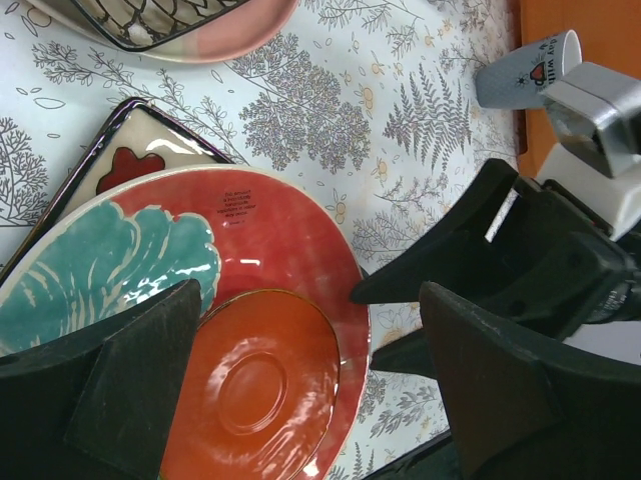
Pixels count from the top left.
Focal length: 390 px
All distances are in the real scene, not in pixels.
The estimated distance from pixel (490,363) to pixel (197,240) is 15 centimetres.
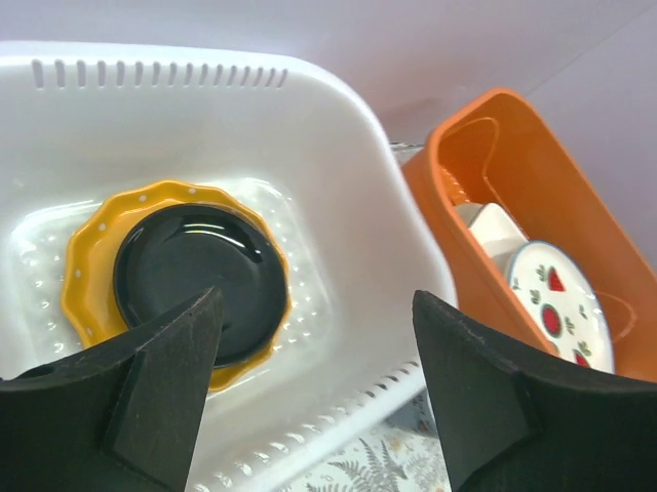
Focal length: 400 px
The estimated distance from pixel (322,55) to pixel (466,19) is 15 centimetres.
